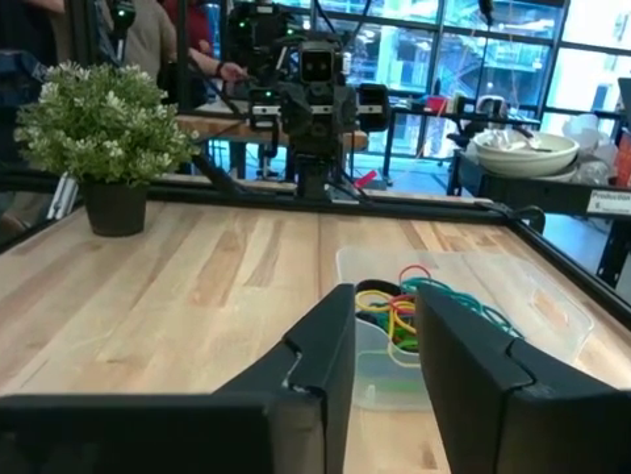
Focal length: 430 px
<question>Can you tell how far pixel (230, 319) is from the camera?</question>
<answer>43 centimeters</answer>
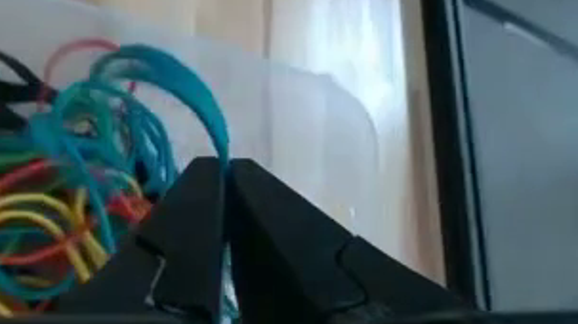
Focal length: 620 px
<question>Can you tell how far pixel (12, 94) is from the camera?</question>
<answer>22 centimeters</answer>
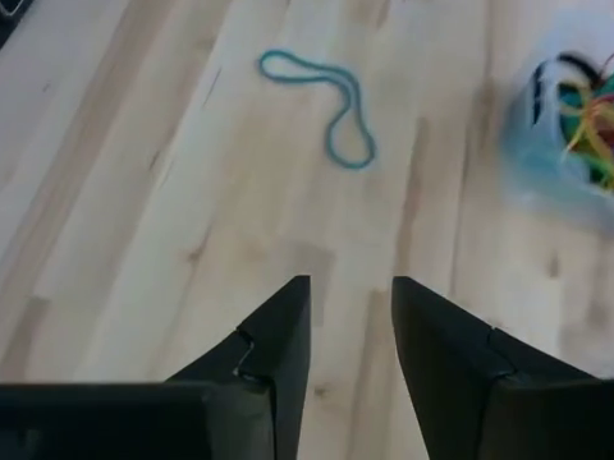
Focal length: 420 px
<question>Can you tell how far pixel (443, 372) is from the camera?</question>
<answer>8 centimeters</answer>
